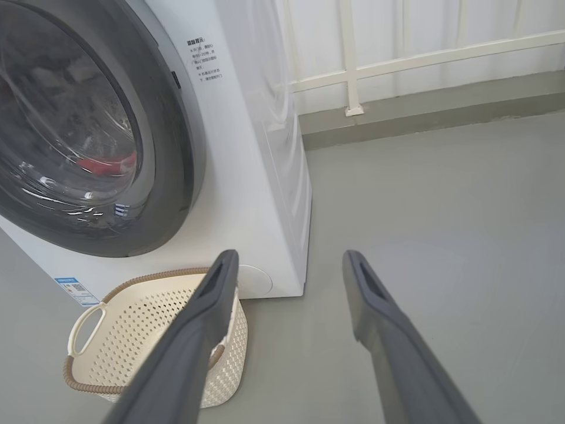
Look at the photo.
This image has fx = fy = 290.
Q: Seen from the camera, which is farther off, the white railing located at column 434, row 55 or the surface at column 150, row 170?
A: The white railing located at column 434, row 55
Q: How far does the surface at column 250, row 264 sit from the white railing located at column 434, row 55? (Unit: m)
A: 0.977 m
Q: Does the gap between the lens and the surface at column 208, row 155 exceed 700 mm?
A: No
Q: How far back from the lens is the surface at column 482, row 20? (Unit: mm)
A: 934 mm
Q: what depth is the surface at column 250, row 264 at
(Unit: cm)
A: 52.7 cm
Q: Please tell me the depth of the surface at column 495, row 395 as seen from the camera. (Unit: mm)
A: 373 mm
